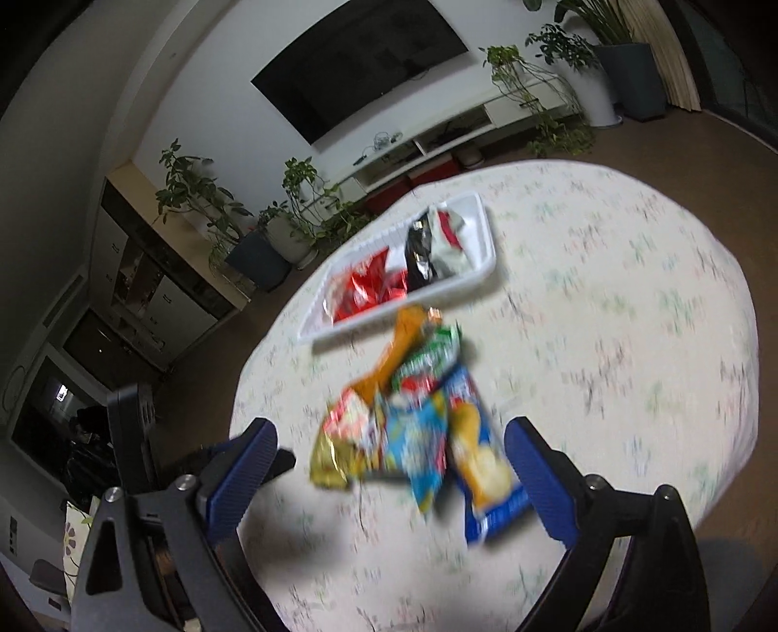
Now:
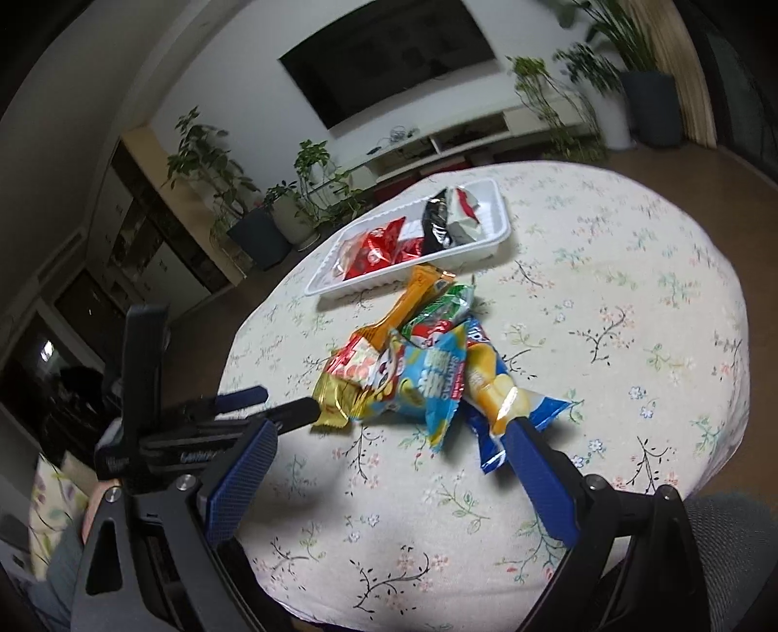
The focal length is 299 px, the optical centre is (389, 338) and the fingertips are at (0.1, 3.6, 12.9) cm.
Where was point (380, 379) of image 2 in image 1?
[370, 445]
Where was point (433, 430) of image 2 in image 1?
[420, 500]
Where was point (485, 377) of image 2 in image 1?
[467, 448]
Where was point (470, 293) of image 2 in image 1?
[455, 342]
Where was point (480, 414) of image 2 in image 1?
[466, 483]
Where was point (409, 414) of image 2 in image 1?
[401, 476]
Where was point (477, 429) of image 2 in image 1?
[465, 494]
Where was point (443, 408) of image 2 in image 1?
[427, 483]
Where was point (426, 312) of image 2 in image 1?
[414, 362]
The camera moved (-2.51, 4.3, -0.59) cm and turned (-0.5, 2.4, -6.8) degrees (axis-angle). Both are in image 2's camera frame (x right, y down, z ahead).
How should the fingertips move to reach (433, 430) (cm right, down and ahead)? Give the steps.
Match in image 1: (420, 500)
Lens distortion: too large to triangulate
Depth by eye ≈ 16.7 cm
Right of the camera ≈ 2.6 cm
Down from the camera ≈ 5.4 cm
Offset = (right, down, depth) - fingertips = (2.6, 5.4, 16.7) - (0.1, 3.6, 12.9) = (2.5, 1.8, 3.8) cm
Would closing now pinch that exact spot? no
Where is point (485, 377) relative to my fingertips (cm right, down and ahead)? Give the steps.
Match in image 1: (467, 448)
Lens distortion: too large to triangulate
Depth by eye ≈ 16.5 cm
Right of the camera ≈ 5.5 cm
Down from the camera ≈ 2.3 cm
Offset = (right, down, depth) - fingertips = (5.5, 2.3, 16.5) - (0.1, 3.6, 12.9) = (5.4, -1.3, 3.6) cm
Would closing now pinch that exact spot? no
